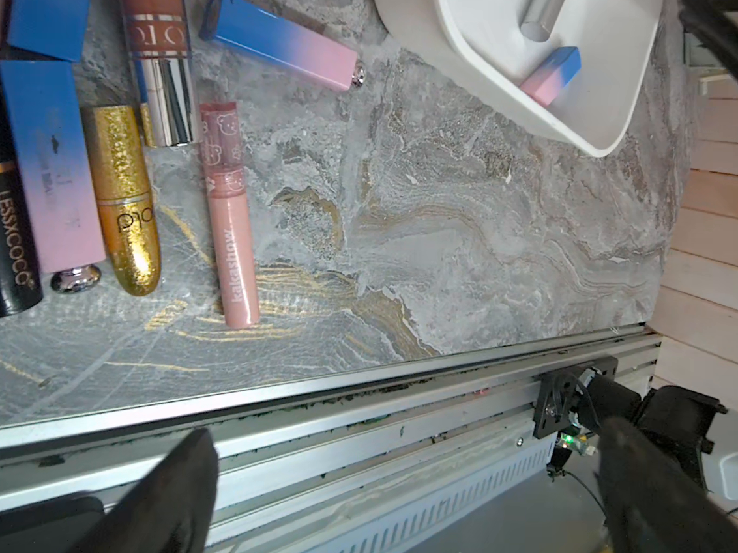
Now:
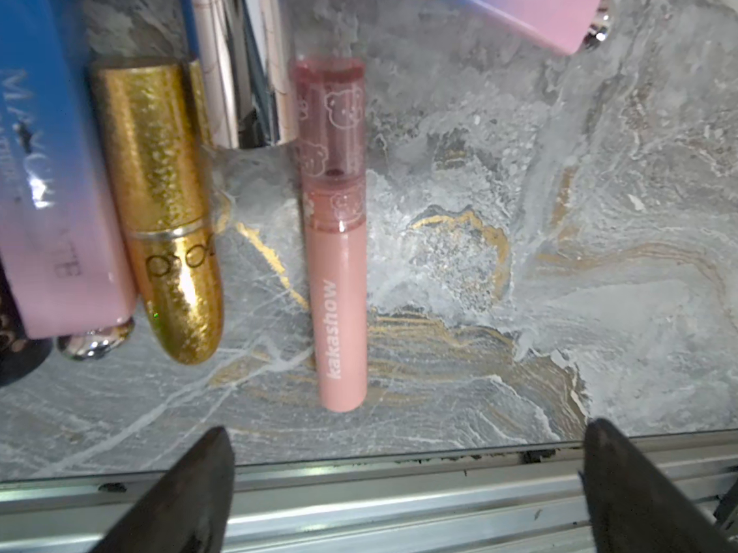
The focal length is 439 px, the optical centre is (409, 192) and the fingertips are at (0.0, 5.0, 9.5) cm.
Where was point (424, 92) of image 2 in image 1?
[270, 118]
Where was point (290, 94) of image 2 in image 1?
[197, 118]
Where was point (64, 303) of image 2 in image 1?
[69, 246]
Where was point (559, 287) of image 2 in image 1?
[376, 239]
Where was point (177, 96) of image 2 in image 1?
[133, 122]
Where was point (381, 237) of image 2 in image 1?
[256, 210]
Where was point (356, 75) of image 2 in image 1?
[233, 107]
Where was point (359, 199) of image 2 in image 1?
[242, 177]
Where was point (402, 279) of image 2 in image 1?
[273, 239]
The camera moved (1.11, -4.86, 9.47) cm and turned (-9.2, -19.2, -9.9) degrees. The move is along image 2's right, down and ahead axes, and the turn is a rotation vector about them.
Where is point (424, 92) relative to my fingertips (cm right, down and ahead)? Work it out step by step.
In image 1: (270, 118)
Lens distortion: small
With the camera's turn undone = (270, 118) rotated by (9.2, 19.2, 9.9) degrees = (439, 37)
Parallax in y = 37 - 92 = -55 px
Pixels from centre = 37 - 192 = -155 px
Depth = (focal length × move down - pixels from centre × move ahead) / parallax = (439 × (-4.86) - (-155) × 9.47) / (-55) = (-2133.54 - (-1467.85)) / (-55) = -665.69 / (-55) = 12.1 cm
Right of the camera = (x - centre x) × depth / focal length = (424 - 409) × 12.1 / 439 = 0.4 cm
Down from the camera = (y - centre y) × depth / focal length = (92 - 192) × 12.1 / 439 = -2.8 cm
Offset = (right, down, depth) - fingertips = (0.4, -2.8, 12.1) - (0.0, 5.0, 9.5) = (0.4, -7.8, 2.6) cm
Between the fingers? no
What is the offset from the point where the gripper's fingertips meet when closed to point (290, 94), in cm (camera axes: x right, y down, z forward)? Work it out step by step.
In image 1: (197, 118)
Lens distortion: small
With the camera's turn undone = (197, 118) rotated by (9.2, 19.2, 9.9) degrees = (373, 31)
Parallax in x = 373 - 290 = 83 px
Pixels from centre = 373 - 409 = -36 px
Depth = (focal length × move right - pixels from centre × move ahead) / parallax = (439 × 1.11 - (-36) × 9.47) / 83 = (487.29 - (-340.92)) / 83 = 828.21 / 83 = 10.0 cm
Right of the camera = (x - centre x) × depth / focal length = (290 - 409) × 10.0 / 439 = -2.7 cm
Down from the camera = (y - centre y) × depth / focal length = (94 - 192) × 10.0 / 439 = -2.2 cm
Offset = (right, down, depth) - fingertips = (-2.7, -2.2, 10.0) - (0.0, 5.0, 9.5) = (-2.7, -7.2, 0.5) cm
Between the fingers? no
